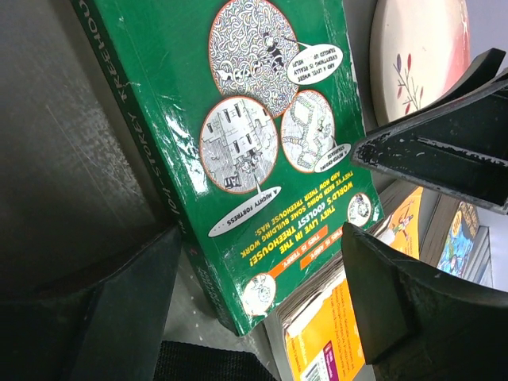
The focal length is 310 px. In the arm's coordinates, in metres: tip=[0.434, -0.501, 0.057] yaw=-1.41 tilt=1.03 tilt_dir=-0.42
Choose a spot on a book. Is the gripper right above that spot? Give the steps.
Book: at (235, 91)
Where the gripper would land: (251, 229)
Gap right in the image ≈ -0.013 m
Gap up in the image ≈ 0.064 m
Image right, in the arm's axes = (cos(yaw), sin(yaw)) = (cos(-1.41), sin(-1.41)) = (0.160, -0.987)
Image up, in the arm's axes = (-sin(yaw), cos(yaw)) = (0.987, 0.160)
Move = gap right × image right + gap up × image up = -0.013 × (0.160, -0.987) + 0.064 × (0.987, 0.160) = (0.061, 0.023) m
New position = tip + move = (0.434, -0.501) + (0.061, 0.023) = (0.495, -0.478) m
Distance to move = √(0.061² + 0.023²) = 0.065 m
Lined up (within 0.02 m)? 0.065 ≥ 0.02, so no
